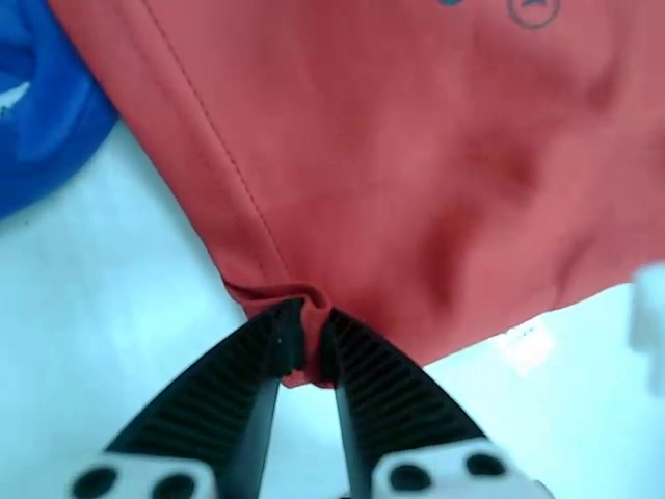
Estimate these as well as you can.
[request] Which is the far one, the surface at x=496, y=410 or the blue shirt seen at x=41, y=125?
[reply] The surface at x=496, y=410.
[request] Which is at a greater distance from the camera, the surface at x=23, y=129 or the surface at x=195, y=259?
[reply] The surface at x=195, y=259.
[request] How far away does the surface at x=200, y=386 sit from the point where this was shot?
[reply] Roughly 9.6 cm.
